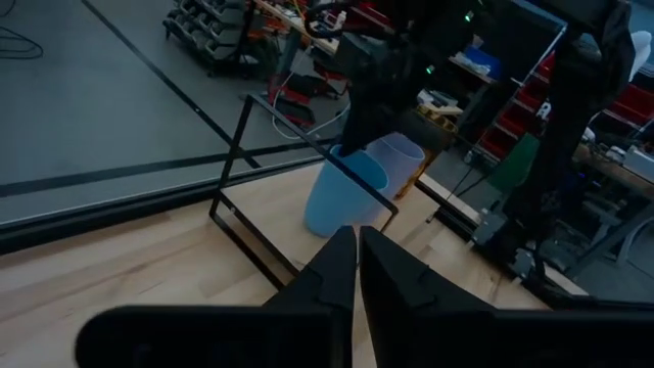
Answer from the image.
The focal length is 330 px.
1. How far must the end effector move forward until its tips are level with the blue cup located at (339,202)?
9.9 inches along the approach axis.
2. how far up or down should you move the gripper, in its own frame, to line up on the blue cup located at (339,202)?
Shift 3.5 inches down.
